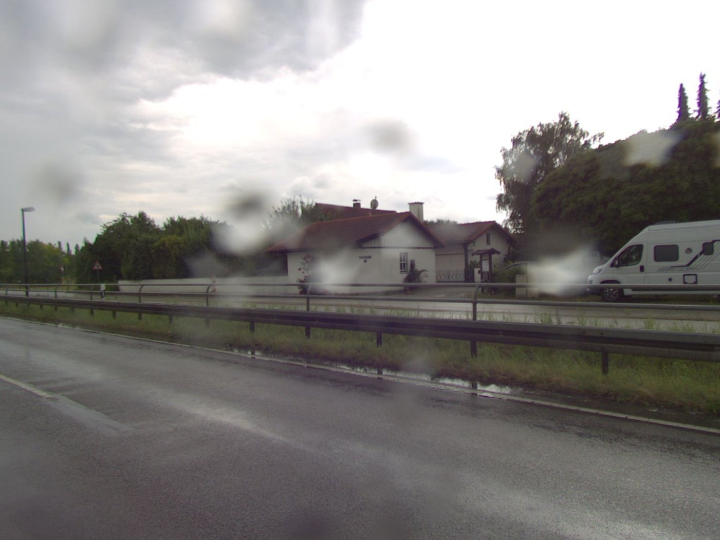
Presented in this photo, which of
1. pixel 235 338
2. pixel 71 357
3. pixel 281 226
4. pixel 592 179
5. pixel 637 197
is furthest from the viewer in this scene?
pixel 281 226

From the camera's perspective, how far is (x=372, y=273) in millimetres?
29662

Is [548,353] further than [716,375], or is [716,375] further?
[548,353]

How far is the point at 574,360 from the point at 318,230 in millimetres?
27845

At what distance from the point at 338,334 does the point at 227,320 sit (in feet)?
9.01

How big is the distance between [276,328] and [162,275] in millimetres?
28250

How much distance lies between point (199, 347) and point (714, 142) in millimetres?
19269

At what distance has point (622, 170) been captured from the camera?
67.2ft

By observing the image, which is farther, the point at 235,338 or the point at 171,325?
the point at 171,325

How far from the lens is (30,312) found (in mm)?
22048

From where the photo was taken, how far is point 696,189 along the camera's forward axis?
1899cm

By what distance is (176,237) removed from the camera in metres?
44.0

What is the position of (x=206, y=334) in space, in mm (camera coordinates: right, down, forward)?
(-3740, 1531, 12598)

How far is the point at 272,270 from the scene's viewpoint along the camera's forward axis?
37.2 metres

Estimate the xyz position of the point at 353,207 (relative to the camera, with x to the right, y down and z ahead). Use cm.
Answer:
(-65, -583, 4913)

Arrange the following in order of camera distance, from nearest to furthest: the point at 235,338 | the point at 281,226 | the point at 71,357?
the point at 71,357 → the point at 235,338 → the point at 281,226

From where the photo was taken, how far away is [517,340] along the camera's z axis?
285 inches

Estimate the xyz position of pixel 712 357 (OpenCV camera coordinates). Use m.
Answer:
(3.90, 0.95, 5.60)

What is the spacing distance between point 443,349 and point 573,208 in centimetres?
1443

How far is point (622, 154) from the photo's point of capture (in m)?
20.7

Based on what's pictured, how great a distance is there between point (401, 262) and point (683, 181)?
1602 centimetres

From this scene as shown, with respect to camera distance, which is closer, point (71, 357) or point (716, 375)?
point (716, 375)

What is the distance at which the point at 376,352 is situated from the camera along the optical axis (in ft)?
29.3
